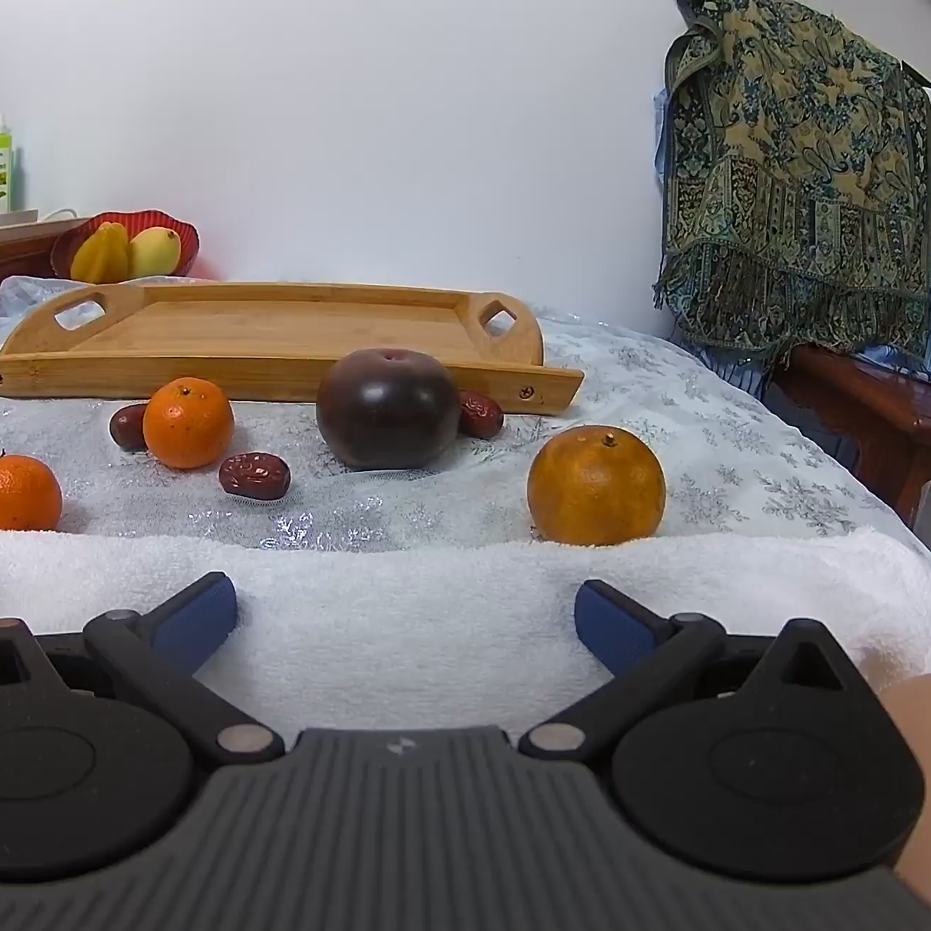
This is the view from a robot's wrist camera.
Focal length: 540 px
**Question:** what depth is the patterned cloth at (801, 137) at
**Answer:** 538 mm

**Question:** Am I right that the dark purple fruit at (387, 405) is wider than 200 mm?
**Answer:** no

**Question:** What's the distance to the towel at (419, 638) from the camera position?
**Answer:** 137 mm

